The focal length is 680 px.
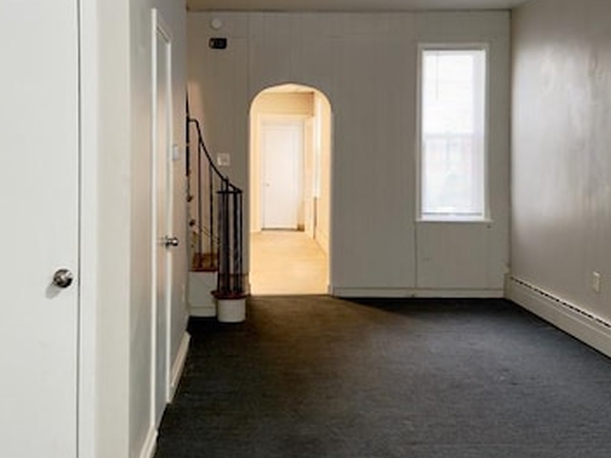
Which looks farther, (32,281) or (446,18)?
(446,18)

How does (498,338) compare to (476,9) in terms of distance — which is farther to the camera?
(476,9)

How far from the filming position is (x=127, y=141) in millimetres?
2558

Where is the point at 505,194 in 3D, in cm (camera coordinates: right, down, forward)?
(198, -36, 688)

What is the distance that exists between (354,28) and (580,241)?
285cm

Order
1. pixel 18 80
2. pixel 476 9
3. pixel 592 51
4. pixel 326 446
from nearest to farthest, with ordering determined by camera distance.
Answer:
pixel 18 80 → pixel 326 446 → pixel 592 51 → pixel 476 9

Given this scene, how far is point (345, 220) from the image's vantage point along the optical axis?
6.77 m

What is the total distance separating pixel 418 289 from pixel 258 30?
9.89ft

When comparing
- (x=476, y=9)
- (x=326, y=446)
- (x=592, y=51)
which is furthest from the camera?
(x=476, y=9)

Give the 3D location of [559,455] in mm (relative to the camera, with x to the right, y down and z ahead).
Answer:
(1191, 1054, 3414)

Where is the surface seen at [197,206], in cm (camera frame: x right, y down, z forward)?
(-105, -23, 649)

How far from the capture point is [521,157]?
6.51 meters

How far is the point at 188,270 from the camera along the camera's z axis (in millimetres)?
5935

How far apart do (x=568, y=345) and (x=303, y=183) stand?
7.60m

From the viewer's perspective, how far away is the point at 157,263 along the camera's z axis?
3433 mm

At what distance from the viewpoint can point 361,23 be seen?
6530mm

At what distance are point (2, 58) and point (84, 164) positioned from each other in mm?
508

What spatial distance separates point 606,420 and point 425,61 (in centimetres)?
391

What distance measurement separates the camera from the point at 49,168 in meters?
2.53

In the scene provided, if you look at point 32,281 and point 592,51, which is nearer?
point 32,281

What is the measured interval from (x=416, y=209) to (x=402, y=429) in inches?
134

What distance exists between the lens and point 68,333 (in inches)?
102

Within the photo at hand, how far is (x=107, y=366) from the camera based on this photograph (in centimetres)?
264
